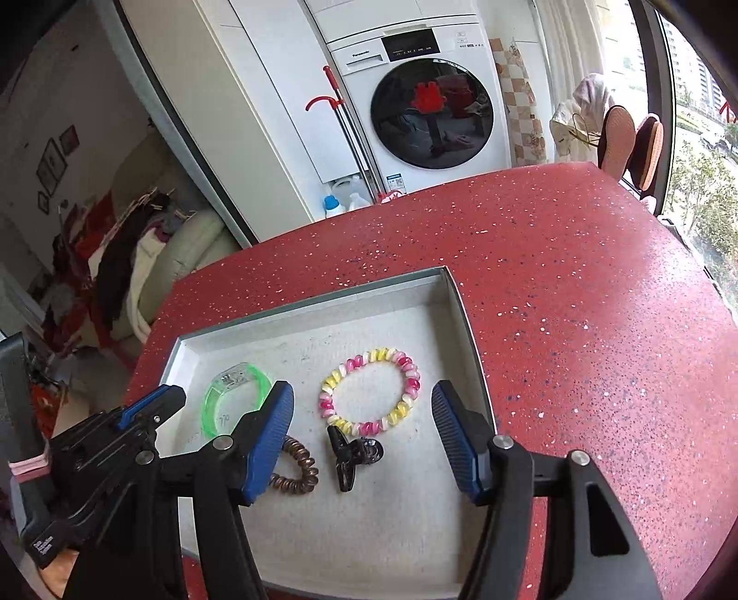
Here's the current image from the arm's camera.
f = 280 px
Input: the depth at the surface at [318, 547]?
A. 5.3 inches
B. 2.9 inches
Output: A. 5.3 inches
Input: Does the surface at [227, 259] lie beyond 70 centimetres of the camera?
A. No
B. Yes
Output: A. No
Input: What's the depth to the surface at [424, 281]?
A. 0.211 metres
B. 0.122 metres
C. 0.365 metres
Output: A. 0.211 metres
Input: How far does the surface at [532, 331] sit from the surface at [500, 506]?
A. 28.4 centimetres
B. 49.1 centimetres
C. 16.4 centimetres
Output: C. 16.4 centimetres
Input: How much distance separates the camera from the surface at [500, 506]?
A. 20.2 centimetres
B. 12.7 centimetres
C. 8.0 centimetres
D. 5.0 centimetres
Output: D. 5.0 centimetres
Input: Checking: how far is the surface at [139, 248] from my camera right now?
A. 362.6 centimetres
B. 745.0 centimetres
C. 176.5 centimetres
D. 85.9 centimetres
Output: D. 85.9 centimetres
